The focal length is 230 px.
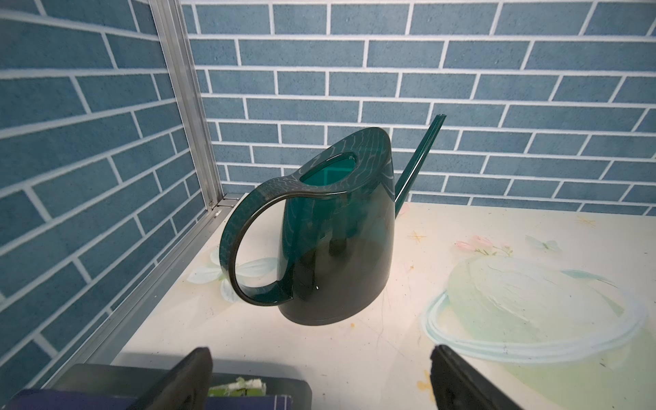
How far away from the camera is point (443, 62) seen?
14.40 inches

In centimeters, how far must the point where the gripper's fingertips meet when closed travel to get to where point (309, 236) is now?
11.7

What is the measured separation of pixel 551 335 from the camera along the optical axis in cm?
23.7

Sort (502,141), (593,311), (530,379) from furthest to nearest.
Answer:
(502,141) > (593,311) > (530,379)

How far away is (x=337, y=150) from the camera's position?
23.9cm

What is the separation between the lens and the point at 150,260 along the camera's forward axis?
365 mm

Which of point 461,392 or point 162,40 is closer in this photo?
point 461,392

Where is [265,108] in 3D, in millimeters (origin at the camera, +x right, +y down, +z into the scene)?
(-105, -195, 432)

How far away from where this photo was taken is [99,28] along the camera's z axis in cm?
27.6

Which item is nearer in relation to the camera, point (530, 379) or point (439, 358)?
point (439, 358)

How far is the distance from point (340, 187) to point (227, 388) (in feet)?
0.493

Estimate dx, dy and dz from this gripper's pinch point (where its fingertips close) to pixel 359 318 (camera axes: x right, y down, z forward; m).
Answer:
(0.042, 0.051, 0.157)

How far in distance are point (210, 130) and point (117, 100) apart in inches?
6.54

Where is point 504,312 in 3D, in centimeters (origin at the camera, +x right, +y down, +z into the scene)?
(20.7, 9.7, 25.8)

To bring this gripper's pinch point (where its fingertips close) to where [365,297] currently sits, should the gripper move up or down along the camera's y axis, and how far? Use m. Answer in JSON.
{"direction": "down", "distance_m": 0.030}

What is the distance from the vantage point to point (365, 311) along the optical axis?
260 millimetres

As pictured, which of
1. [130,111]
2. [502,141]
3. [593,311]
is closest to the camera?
[593,311]

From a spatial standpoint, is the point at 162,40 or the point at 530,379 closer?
the point at 530,379

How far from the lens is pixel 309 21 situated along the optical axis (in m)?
0.360

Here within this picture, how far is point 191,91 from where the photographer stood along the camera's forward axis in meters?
0.405

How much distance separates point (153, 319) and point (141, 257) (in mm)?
144

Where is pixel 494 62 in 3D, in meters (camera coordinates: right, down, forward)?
(0.270, -0.229, 0.358)

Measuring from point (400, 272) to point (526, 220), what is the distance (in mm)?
290

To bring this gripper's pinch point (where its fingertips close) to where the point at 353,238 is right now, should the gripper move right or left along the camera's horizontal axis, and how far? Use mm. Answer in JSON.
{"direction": "right", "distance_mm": 30}

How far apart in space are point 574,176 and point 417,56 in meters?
0.371

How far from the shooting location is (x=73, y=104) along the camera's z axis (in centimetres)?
25.0

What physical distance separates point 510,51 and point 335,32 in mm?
268
